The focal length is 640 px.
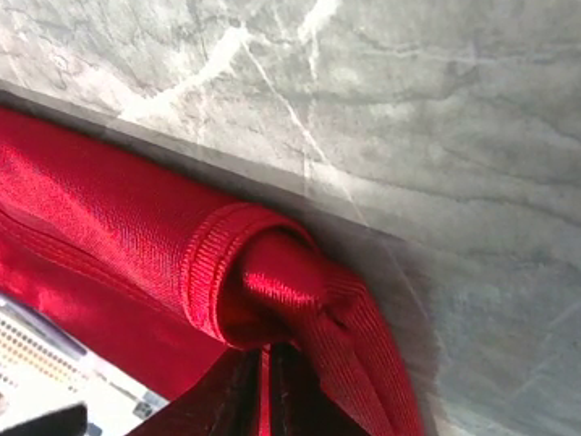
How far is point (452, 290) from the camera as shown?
87 millimetres

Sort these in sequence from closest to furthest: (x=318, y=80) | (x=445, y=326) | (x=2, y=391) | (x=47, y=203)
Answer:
(x=318, y=80) < (x=445, y=326) < (x=47, y=203) < (x=2, y=391)

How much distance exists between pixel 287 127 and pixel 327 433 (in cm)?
4.1

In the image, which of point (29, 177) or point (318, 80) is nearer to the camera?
point (318, 80)

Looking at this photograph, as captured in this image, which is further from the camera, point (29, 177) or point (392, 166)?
point (29, 177)

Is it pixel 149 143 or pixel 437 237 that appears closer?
pixel 437 237

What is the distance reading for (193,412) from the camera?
94 millimetres

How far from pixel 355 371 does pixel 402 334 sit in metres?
0.01

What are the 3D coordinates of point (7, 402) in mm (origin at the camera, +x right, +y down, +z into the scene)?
(-477, 310, 1043)

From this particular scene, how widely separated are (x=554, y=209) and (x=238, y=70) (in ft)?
0.12

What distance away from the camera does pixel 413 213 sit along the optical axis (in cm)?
7.7

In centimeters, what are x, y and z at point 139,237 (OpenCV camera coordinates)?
(-2.4, 0.3, 10.3)

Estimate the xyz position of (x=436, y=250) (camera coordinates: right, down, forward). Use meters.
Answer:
(0.018, 0.004, 0.080)

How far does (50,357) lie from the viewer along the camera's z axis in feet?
3.44

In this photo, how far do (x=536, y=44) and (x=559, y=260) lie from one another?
28 mm

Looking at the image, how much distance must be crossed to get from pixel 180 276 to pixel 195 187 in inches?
0.61

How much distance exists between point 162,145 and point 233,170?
0.01 metres

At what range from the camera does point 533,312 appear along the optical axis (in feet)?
0.26

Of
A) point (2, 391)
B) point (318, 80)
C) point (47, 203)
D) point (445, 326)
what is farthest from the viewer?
point (2, 391)

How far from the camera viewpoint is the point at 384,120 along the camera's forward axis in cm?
6.6

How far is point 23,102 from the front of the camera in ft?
0.42

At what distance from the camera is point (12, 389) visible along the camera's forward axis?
1042mm

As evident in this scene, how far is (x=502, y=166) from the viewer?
6.1cm
